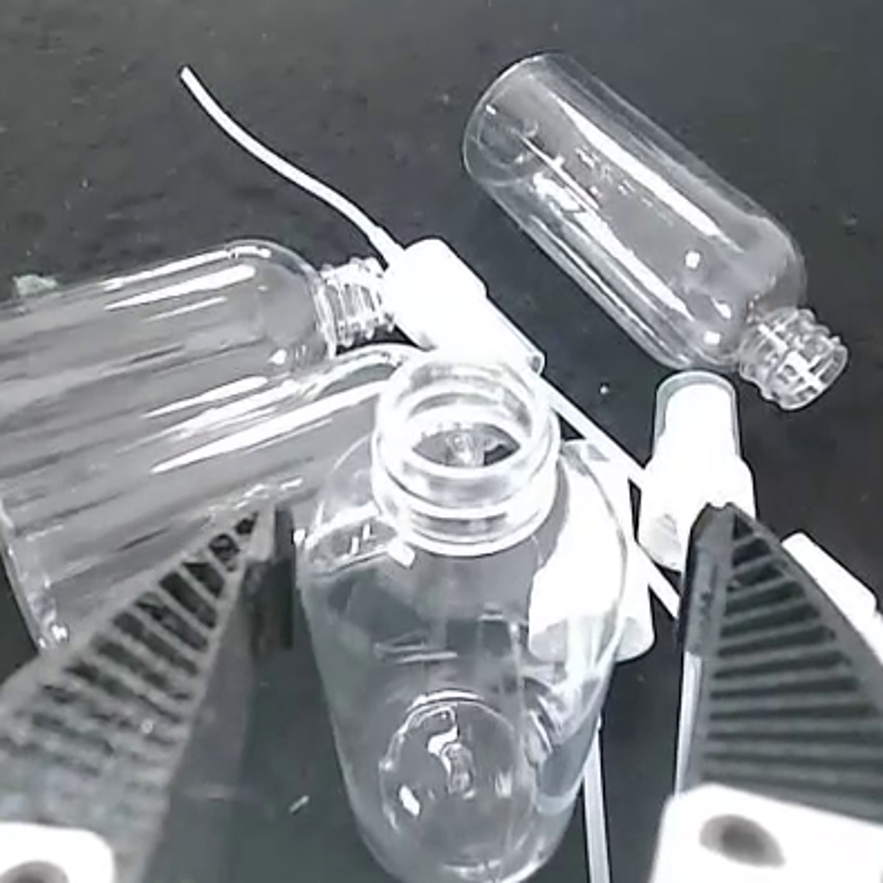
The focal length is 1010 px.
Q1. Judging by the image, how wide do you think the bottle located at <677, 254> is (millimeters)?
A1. 39

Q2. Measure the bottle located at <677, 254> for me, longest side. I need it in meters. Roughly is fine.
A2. 0.11

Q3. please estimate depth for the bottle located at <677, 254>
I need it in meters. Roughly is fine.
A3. 0.23

